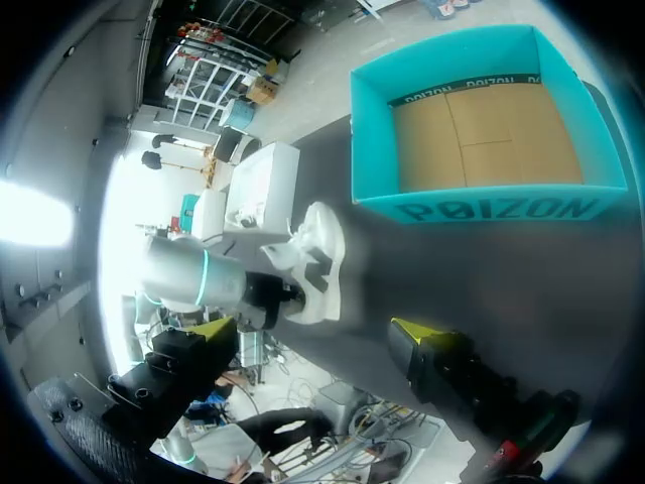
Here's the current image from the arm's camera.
[request] How far is the surface at 148,177 located from the shoebox at pixel 375,132? Use mm.
[reply] 4700
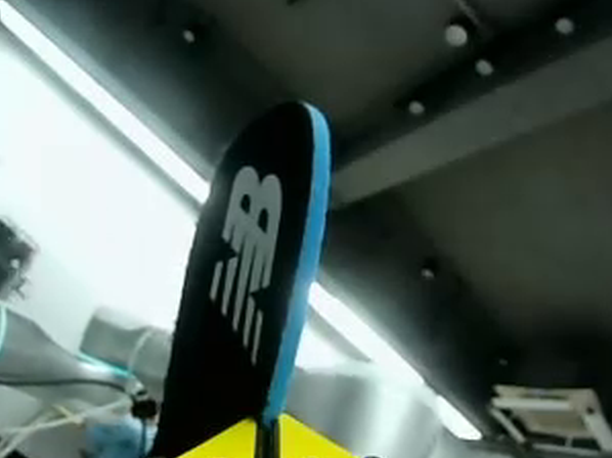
[request] How far is the insole at pixel 248,277 located from the surface at 533,252? Use mm.
[reply] 3217
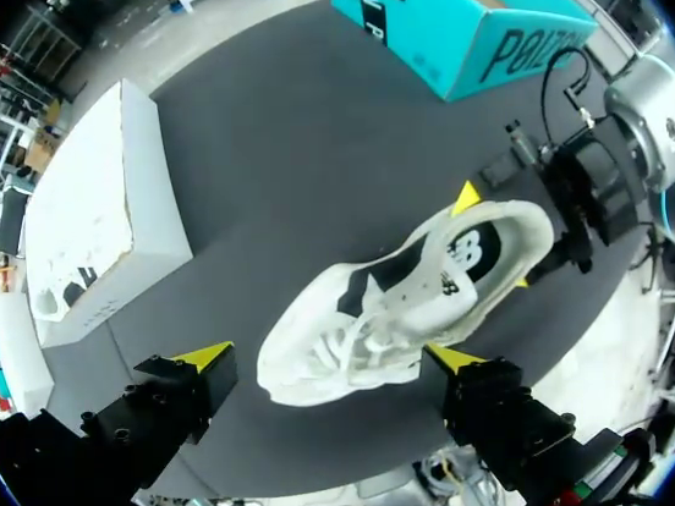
[request] How far is the shoe at pixel 402,304 located from the surface at 226,51? Use mm.
[reply] 450
